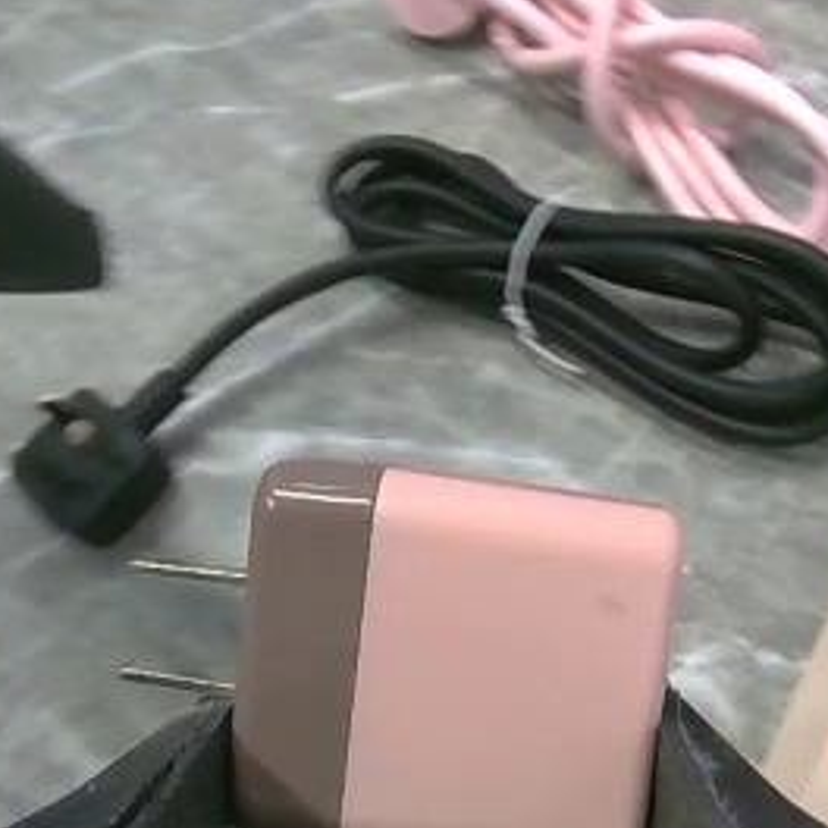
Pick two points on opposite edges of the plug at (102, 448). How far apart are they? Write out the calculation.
True size ≈ 5.0 cm
Edges: (40, 511), (171, 380)
Apparent size = √((171 - 40)² + (511 - 380)²) = 185 px
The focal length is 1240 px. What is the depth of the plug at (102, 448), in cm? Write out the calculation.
Distance = focal length · true size / apparent size = 1240 · 5.0 / 185 = 33.5 cm
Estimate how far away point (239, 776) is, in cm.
13.1
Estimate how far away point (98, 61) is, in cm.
42.5
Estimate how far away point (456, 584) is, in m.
0.126
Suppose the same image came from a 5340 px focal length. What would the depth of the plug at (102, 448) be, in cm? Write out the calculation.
Distance = focal length · true size / apparent size = 5340 · 5.0 / 185 = 144.3 cm
